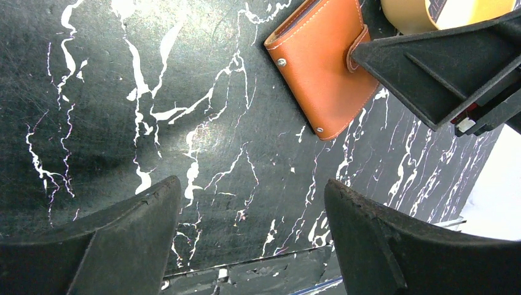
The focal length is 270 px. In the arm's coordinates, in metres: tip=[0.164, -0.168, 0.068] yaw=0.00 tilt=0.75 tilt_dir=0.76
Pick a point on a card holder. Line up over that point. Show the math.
Card holder: pixel (311, 43)
Where the gripper would land: (209, 150)
Gap right in the picture ≈ 0.072 m
Gap up in the picture ≈ 0.072 m
Picture right, in the arm's axes = (cos(yaw), sin(yaw)) = (cos(0.00), sin(0.00)) = (1.000, 0.000)
Picture up, in the arm's axes = (-sin(yaw), cos(yaw)) = (0.000, 1.000)
Move = gap right × picture right + gap up × picture up = 0.072 × (1.000, 0.000) + 0.072 × (0.000, 1.000) = (0.072, 0.072) m
Target = tip + move = (0.164, -0.168) + (0.072, 0.072) = (0.236, -0.096) m
Distance to move = √(0.072² + 0.072²) = 0.102 m
Already lined up (within 0.02 m)? 0.102 ≥ 0.02, so no
